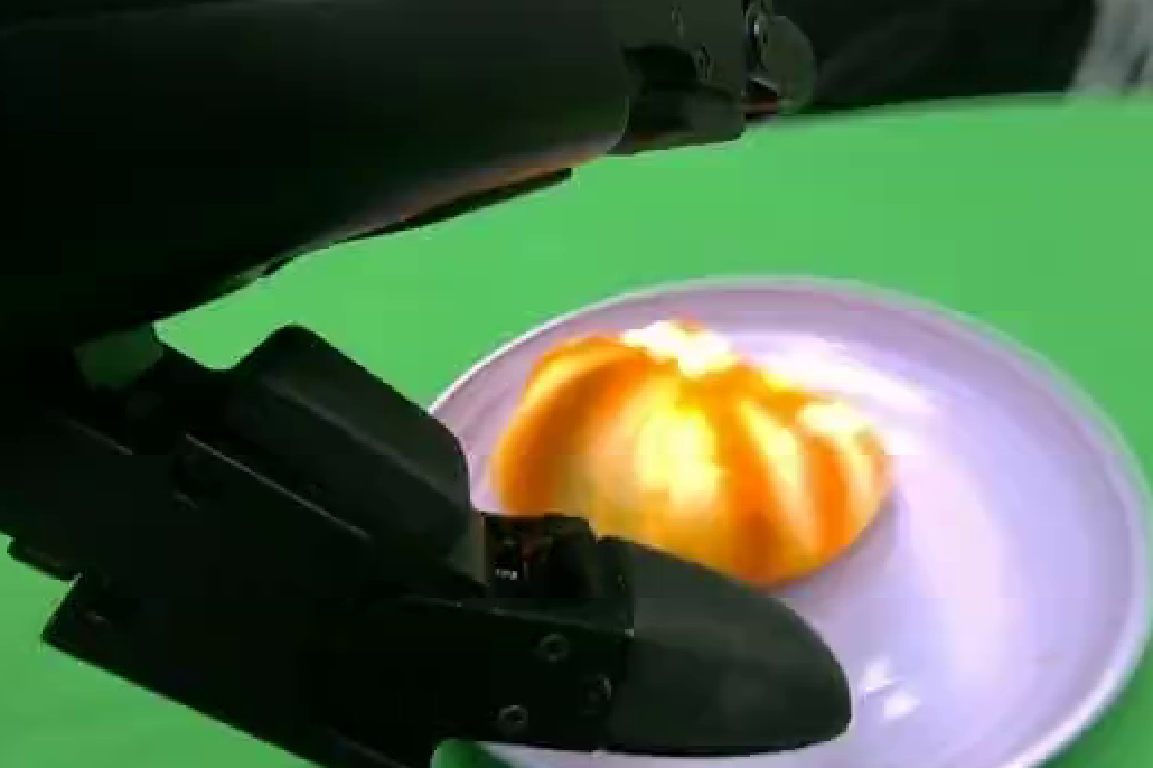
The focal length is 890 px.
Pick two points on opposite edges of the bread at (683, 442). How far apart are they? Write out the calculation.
Real span ≈ 10.5 cm
Endpoints: (520, 396), (886, 499)
Apparent span = √((886 − 520)² + (499 − 396)²) = 380 px
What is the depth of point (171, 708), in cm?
22.0
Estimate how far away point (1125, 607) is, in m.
0.196
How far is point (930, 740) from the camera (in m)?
0.191
